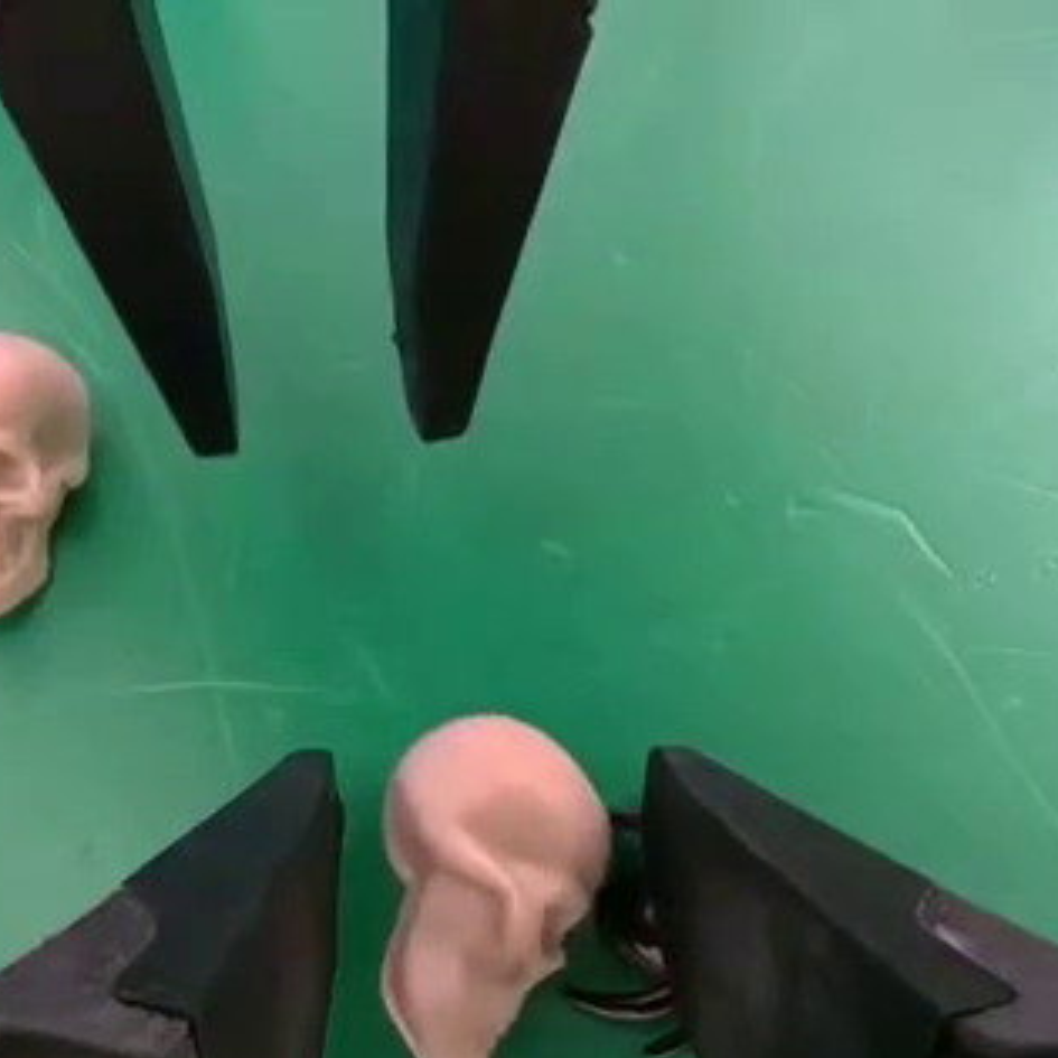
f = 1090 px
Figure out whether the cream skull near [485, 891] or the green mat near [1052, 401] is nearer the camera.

the cream skull

